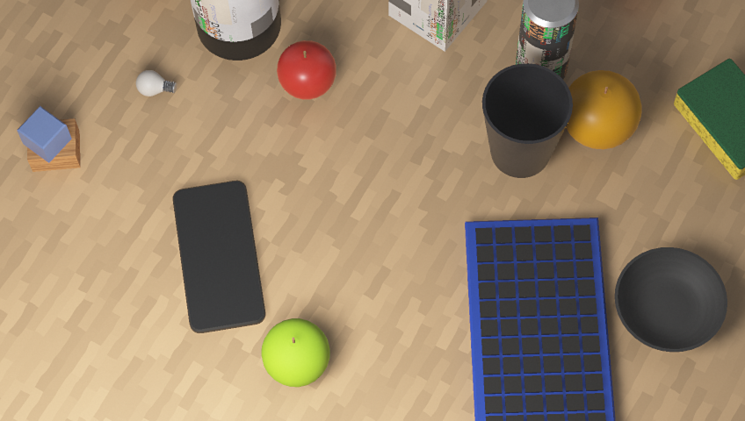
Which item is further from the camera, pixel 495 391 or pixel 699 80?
pixel 699 80

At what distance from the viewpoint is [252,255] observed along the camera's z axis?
1.712m

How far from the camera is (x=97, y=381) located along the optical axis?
65.83 inches

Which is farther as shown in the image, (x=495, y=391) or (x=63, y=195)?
(x=63, y=195)

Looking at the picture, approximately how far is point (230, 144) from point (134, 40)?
158 mm

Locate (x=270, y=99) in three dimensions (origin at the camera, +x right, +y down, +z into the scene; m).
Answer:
(-0.104, -0.113, 1.790)

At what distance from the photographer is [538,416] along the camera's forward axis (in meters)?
1.634

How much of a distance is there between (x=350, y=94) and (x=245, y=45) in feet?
0.386

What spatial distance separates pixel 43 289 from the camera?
1710mm

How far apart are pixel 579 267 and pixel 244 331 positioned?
32.7cm

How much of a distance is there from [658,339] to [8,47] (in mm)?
725

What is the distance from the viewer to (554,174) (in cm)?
175.2

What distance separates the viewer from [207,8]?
172.2 cm

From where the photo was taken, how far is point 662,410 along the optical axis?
5.418 feet

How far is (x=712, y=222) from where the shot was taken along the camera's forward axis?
1728 millimetres

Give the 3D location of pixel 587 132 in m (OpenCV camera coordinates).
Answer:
(0.209, -0.076, 1.713)
